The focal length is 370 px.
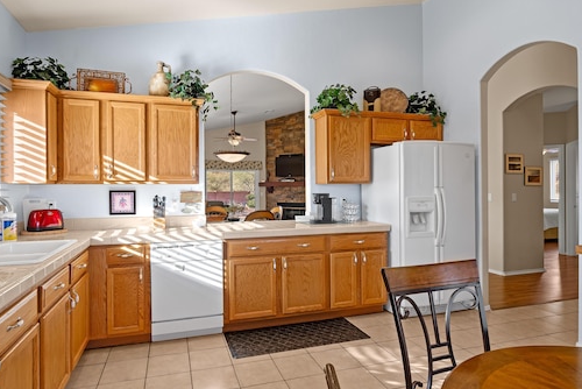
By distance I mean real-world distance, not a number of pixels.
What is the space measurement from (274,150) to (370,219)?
6.27 metres

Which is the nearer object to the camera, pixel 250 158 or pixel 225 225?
pixel 225 225

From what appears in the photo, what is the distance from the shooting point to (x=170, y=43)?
3.70 m

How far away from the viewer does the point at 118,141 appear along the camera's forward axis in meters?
3.22

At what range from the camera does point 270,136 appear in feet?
33.8

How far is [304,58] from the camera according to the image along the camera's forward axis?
419 centimetres

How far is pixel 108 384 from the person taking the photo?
7.89 feet

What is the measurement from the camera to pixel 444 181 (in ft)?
12.6

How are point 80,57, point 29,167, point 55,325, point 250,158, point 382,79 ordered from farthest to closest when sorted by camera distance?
point 250,158, point 382,79, point 80,57, point 29,167, point 55,325

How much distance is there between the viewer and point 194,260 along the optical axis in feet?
10.2

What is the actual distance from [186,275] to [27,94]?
1.95m

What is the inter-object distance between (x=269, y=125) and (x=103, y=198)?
728 centimetres

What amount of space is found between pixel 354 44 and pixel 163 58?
218cm

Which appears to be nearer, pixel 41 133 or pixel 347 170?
pixel 41 133

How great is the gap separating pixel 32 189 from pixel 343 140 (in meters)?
3.08

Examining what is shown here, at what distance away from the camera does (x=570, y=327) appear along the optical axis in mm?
3544

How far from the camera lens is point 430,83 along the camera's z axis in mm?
4550

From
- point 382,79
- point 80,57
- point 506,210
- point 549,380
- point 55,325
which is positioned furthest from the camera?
point 506,210

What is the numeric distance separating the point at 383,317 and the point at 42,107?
362 cm

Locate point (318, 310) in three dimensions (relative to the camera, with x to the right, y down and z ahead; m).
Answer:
(0.25, 1.10, 3.56)

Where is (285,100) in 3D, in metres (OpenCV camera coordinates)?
(-0.13, -1.98, 7.82)

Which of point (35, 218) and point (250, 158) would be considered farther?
point (250, 158)

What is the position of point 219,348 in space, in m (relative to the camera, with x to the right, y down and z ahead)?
(-0.59, 1.26, 3.00)
